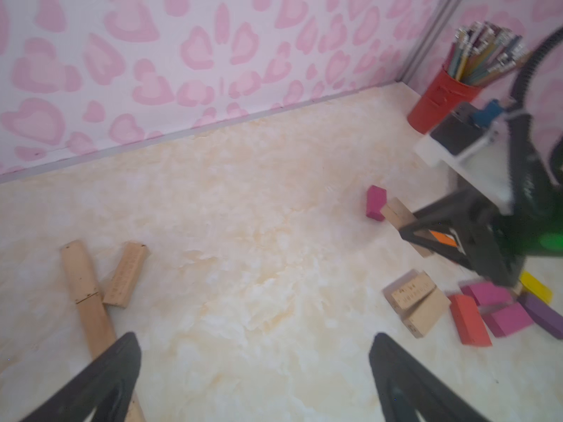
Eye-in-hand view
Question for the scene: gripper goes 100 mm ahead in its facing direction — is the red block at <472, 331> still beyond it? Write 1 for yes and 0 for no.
1
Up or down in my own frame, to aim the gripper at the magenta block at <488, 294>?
Down.
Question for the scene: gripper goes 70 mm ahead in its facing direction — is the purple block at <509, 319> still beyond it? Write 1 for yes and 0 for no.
1
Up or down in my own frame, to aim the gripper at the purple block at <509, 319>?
Down.
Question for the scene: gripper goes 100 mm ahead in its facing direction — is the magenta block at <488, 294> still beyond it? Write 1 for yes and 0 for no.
1
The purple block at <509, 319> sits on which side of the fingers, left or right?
Right.
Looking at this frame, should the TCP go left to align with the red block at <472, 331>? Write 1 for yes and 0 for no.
0
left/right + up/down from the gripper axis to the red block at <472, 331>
Right: 287 mm and down: 187 mm.
